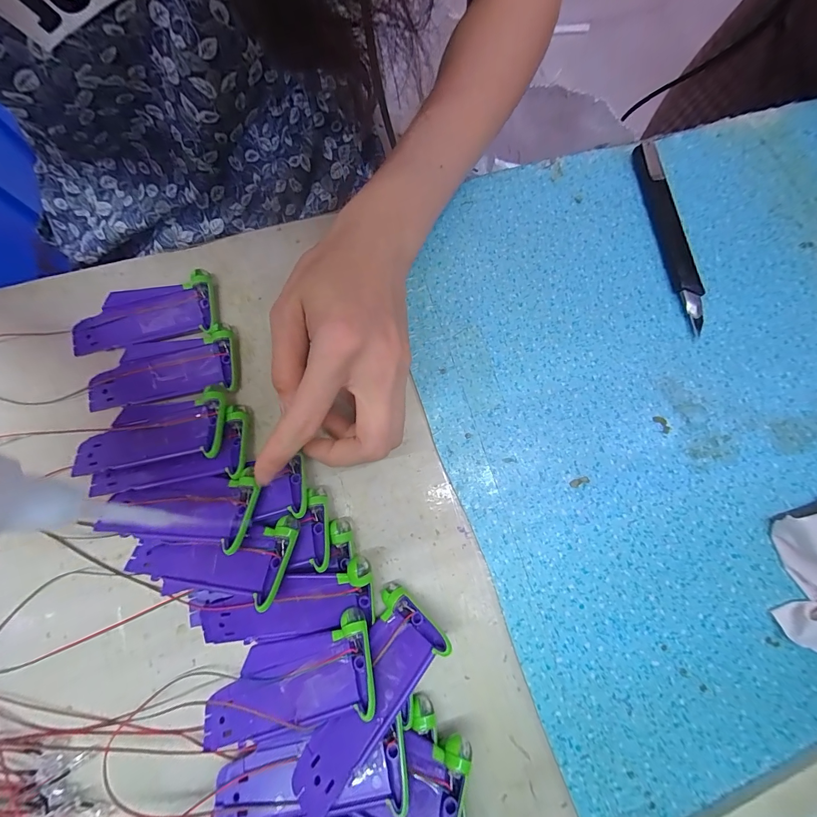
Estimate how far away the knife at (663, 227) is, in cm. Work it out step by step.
Opposite edges: (639, 144), (700, 333)
Real size across the view: about 13.7 cm
Size in pixels = sqrt((700 - 639)^2 + (333 - 144)^2) = 199 px
Focal length: about 360 px
Distance = focal length * real size / size in pixels = 360 * 13.7 / 199 = 24.8 cm
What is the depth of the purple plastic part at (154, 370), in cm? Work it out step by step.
Opposite edges: (90, 381), (237, 358)
Real size across the view: about 9.2 cm
Size in pixels = sqrt((237 - 90)^2 + (381 - 358)^2) = 149 px
Distance = focal length * real size / size in pixels = 360 * 9.2 / 149 = 22.2 cm
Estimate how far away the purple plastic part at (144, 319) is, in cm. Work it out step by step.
Opposite edges: (71, 334), (215, 296)
Real size across the view: about 9.5 cm
Size in pixels = sqrt((215 - 71)^2 + (334 - 296)^2) = 149 px
Distance = focal length * real size / size in pixels = 360 * 9.5 / 149 = 23.0 cm
